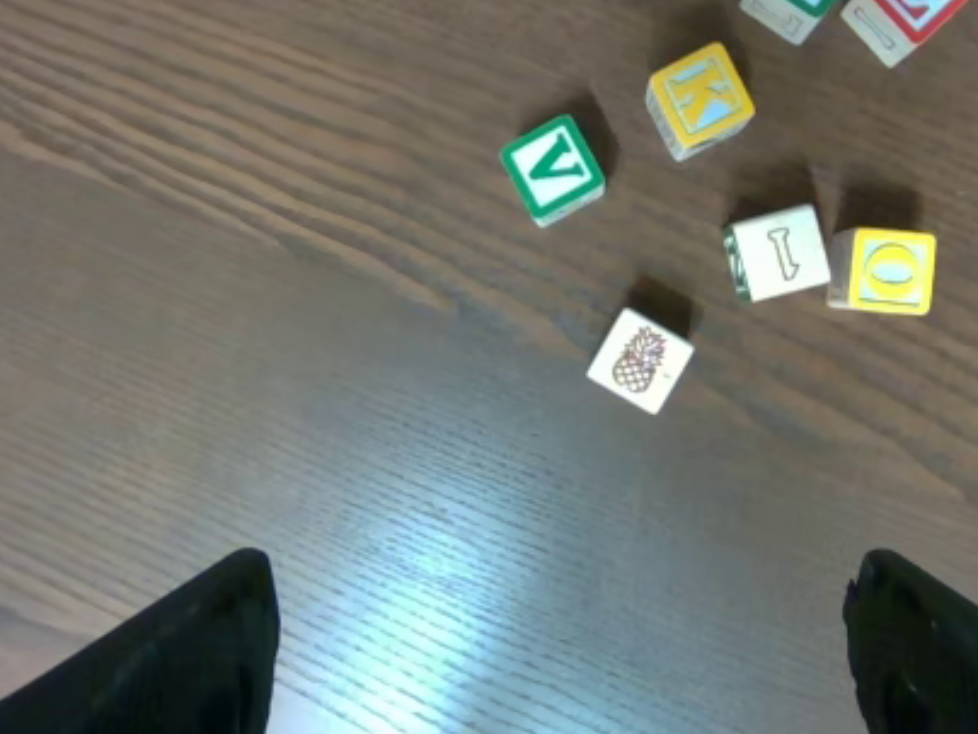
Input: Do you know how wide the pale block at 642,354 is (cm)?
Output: 3.0
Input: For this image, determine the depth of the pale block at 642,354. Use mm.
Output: 292
